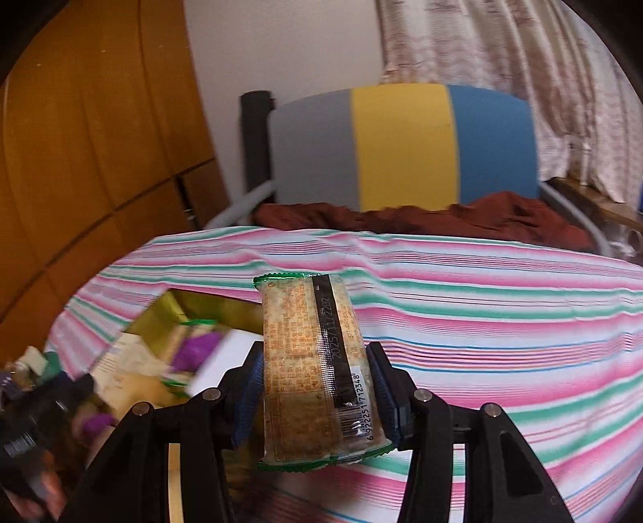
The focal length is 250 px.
Q: Estimate the distance between the camera and the point at <156, 145>. Roughly is fine.
A: 872 millimeters
Q: Check whether the distance from the camera to the point at <136, 381> is below 400 millimeters. Reply YES or NO.
A: YES
Q: Compute the depth of the point at <449, 236> in camera coordinates. Roughly is fine.
A: 395 millimeters
Q: Depth reading at the point at <308, 225>? Roughly is fine.
A: 574 millimeters
Q: How far into the scene is the point at <399, 464>, counting from the camera? Roughly is fine.
A: 141 millimeters
